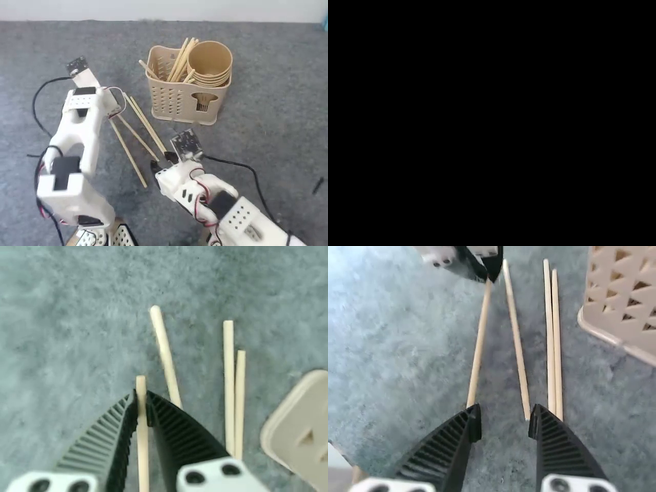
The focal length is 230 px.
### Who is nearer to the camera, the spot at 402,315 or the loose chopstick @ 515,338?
The loose chopstick @ 515,338

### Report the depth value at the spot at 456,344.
23.9 centimetres

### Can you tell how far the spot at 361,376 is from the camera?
25.7 centimetres

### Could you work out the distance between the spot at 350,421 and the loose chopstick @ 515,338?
18.6 centimetres

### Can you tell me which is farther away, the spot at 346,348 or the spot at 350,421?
The spot at 346,348

